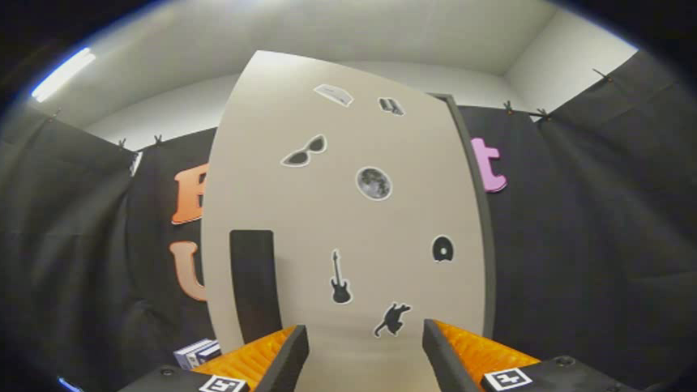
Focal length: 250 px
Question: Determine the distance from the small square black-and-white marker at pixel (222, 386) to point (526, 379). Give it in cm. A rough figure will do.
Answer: 12 cm

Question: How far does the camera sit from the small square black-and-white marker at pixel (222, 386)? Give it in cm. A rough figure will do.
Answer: 6 cm

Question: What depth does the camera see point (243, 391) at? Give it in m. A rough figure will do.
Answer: 0.06 m

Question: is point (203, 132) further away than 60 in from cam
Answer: no

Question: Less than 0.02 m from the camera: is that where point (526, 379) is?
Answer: no

